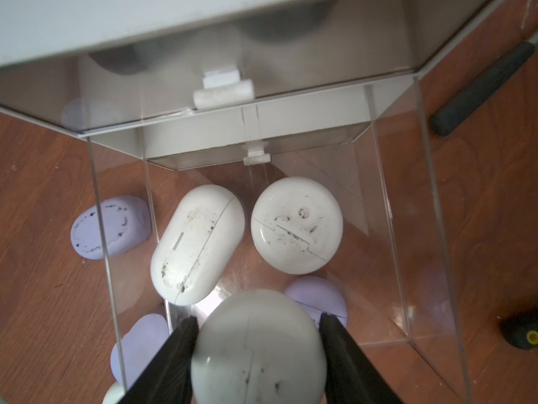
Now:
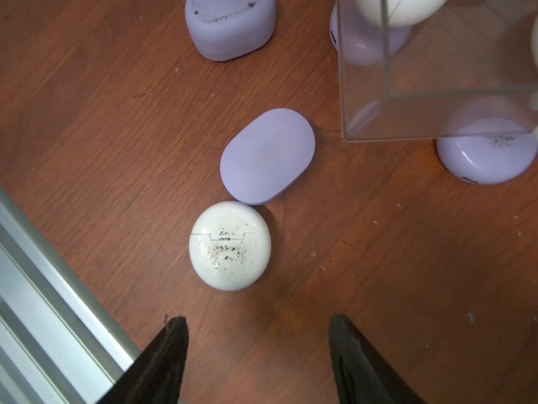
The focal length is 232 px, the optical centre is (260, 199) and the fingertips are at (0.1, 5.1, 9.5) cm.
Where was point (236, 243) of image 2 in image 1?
out of view
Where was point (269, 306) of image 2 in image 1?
out of view
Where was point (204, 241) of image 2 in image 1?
out of view
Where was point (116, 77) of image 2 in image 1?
[40, 271]
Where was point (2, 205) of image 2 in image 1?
out of view
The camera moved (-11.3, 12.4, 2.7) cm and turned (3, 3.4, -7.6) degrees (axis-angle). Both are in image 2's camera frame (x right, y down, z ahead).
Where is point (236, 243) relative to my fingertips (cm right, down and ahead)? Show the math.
Same point in image 1: out of view, so can't triangulate
Estimated depth ≈ 13.0 cm
Right of the camera ≈ -1.4 cm
Down from the camera ≈ 2.3 cm
From the fingertips = (right, down, depth) − fingertips = (-1.4, 2.3, 13.0) − (0.1, 5.1, 9.5) = (-1.5, -2.8, 3.5) cm
Between the fingers? no
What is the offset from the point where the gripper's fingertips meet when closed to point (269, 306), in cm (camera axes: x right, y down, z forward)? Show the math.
Same point in image 1: out of view, so can't triangulate
Estimated depth ≈ 14.5 cm
Right of the camera ≈ 0.5 cm
Down from the camera ≈ 6.2 cm
From the fingertips = (right, down, depth) − fingertips = (0.5, 6.2, 14.5) − (0.1, 5.1, 9.5) = (0.4, 1.1, 5.0) cm
Between the fingers? no
